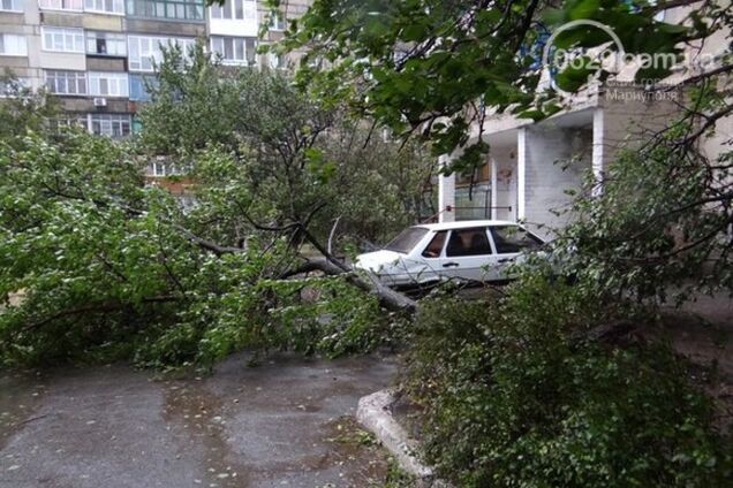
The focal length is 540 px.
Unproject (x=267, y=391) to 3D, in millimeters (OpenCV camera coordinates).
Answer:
(-1015, 1526, 5559)

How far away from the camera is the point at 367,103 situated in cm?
328

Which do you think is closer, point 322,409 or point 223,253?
point 322,409

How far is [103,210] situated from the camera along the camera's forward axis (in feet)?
21.5

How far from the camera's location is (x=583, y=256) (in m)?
4.91

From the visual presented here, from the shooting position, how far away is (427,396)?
3.77 metres

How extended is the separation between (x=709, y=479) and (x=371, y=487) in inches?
78.7

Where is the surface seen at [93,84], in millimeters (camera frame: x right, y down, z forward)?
(-14062, -8235, 27828)

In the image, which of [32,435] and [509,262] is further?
[509,262]

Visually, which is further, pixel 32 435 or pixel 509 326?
pixel 32 435

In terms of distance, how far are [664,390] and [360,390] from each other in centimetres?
340

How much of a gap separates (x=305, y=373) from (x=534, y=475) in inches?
158

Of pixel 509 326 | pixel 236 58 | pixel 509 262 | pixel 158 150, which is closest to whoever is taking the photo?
pixel 509 326

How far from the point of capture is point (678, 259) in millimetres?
4711

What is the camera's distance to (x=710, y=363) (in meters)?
3.16

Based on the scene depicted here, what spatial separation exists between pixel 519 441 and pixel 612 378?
589 millimetres

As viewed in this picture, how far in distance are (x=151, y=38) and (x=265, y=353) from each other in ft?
84.8

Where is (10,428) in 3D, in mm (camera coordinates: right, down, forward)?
(-3090, 1608, 4688)

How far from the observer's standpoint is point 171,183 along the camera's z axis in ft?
28.7

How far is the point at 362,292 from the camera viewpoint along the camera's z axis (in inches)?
242

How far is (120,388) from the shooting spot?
575 cm

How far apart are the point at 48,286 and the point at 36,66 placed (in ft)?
86.3

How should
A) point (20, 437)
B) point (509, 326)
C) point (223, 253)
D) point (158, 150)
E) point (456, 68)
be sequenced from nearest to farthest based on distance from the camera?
point (456, 68) → point (509, 326) → point (20, 437) → point (223, 253) → point (158, 150)
